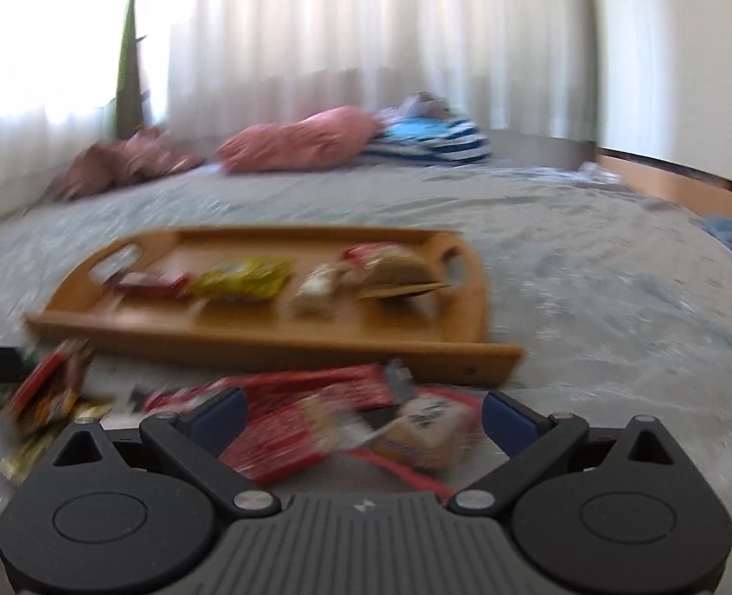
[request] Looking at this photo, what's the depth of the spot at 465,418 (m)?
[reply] around 0.157 metres
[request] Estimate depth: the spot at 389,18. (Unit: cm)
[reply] around 136.8 centimetres
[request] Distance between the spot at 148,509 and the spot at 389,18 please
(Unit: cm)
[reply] around 184.8 centimetres
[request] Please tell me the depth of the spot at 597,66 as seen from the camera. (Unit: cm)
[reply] around 132.3 centimetres
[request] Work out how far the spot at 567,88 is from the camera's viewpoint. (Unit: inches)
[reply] around 55.4 inches
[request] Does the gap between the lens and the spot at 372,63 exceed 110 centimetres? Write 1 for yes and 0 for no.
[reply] 1
